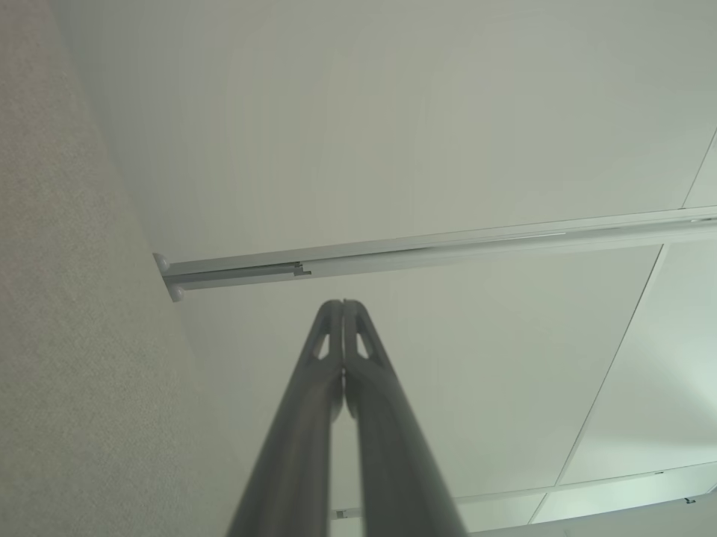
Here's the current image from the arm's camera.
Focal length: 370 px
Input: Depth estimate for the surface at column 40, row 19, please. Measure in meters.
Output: 0.224m.
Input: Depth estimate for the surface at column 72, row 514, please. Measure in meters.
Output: 0.190m.
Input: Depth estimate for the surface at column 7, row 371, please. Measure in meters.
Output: 0.165m.
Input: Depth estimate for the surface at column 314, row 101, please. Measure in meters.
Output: 0.561m.
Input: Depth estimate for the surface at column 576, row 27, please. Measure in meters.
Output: 0.546m.
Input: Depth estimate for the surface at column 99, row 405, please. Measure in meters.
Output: 0.229m.
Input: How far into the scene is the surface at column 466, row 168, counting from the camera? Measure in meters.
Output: 0.653m.
